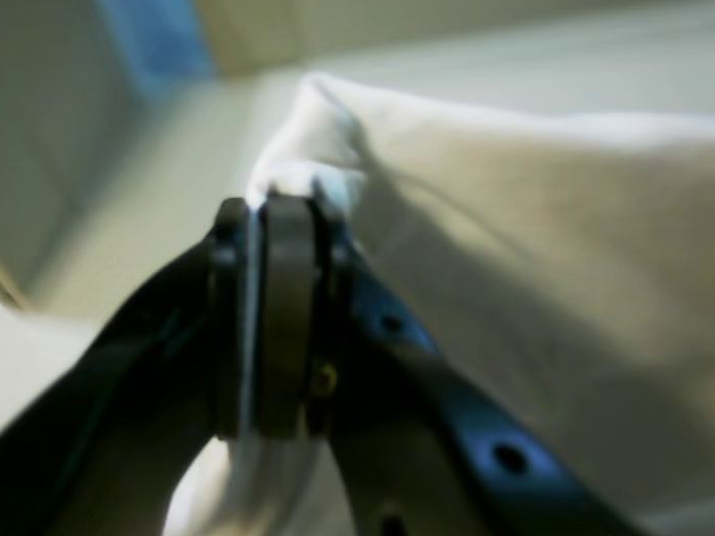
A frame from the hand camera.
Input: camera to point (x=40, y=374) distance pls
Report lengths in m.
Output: 0.375 meters.
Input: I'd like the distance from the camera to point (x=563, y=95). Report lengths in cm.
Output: 50.6 centimeters.
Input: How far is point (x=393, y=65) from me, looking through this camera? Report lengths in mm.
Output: 557 millimeters.
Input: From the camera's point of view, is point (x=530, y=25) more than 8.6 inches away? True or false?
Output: True.
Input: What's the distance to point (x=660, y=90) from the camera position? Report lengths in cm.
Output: 49.6 centimeters.
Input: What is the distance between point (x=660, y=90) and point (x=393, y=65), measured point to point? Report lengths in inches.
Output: 8.9 inches.
